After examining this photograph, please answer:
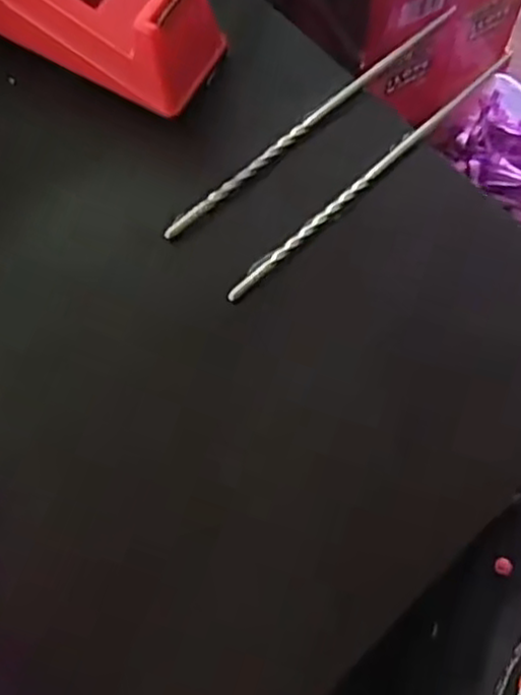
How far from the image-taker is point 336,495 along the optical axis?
0.54 metres

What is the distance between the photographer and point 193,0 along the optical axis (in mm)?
379

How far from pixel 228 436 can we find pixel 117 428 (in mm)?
79

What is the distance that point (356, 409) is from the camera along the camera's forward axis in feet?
1.74

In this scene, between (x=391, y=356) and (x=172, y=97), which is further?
(x=391, y=356)

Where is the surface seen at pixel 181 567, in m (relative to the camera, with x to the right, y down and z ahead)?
(-0.054, 0.156, 0.541)

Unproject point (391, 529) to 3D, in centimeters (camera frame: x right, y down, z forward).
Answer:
(9.6, 13.2, 53.3)

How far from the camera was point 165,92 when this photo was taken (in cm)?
39.5

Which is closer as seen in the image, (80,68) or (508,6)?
(80,68)

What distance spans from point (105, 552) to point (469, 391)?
0.28 metres

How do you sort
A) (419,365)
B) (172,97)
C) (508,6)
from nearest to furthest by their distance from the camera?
(172,97)
(419,365)
(508,6)

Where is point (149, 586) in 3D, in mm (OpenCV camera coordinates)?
(-75, 167, 536)

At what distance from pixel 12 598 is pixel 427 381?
12.37 inches

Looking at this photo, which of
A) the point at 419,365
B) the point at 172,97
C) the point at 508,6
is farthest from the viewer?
the point at 508,6

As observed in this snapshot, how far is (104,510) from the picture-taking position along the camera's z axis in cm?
54.1

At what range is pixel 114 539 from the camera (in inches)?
21.26

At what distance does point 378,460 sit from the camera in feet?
1.76

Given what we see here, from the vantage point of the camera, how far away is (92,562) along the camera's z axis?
535mm

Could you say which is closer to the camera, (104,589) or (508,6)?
(104,589)

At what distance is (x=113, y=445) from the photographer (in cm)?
54.3

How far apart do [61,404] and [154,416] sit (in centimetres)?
6.5

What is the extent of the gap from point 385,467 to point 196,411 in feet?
0.47

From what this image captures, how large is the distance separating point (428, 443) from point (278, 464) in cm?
11.0
